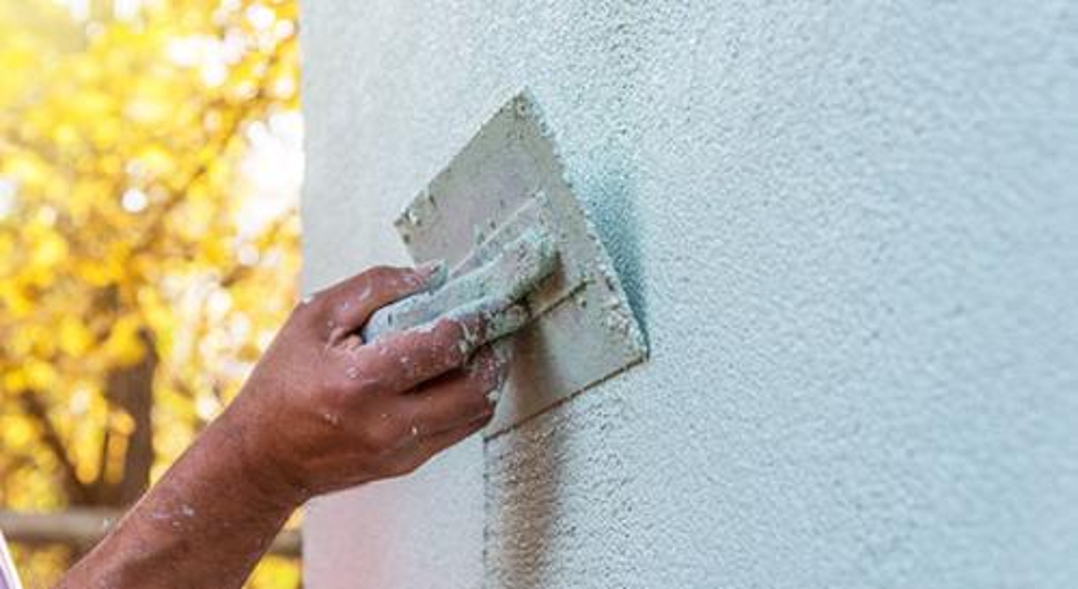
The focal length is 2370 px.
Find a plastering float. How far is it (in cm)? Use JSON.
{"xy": [520, 262], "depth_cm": 165.6}
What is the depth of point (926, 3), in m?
1.22
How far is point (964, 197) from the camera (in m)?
1.19
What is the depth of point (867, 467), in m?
1.26
